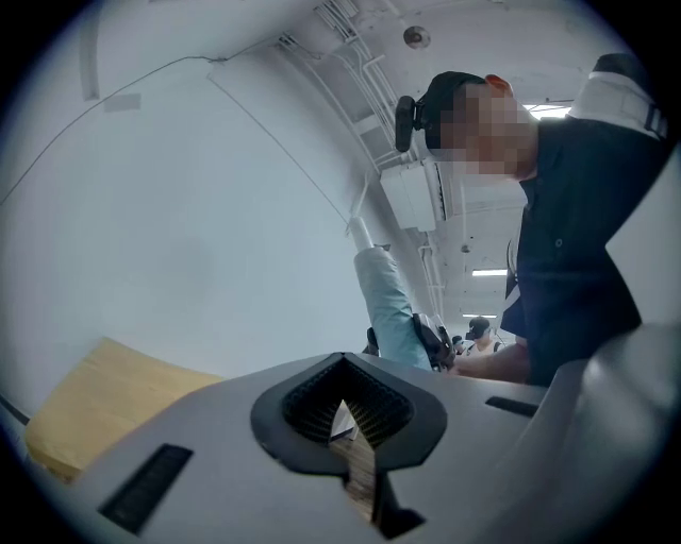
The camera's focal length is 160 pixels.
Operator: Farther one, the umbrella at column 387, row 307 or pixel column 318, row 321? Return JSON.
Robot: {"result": "pixel column 318, row 321"}
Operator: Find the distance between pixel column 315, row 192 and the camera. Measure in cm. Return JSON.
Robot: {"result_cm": 118.5}
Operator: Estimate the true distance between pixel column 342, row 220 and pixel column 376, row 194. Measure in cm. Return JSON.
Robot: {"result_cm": 94.9}
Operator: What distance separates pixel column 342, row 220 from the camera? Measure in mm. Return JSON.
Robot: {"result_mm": 1441}
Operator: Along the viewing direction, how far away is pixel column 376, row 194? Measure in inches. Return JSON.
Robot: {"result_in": 80.3}
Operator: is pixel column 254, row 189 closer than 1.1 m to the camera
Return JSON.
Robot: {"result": true}
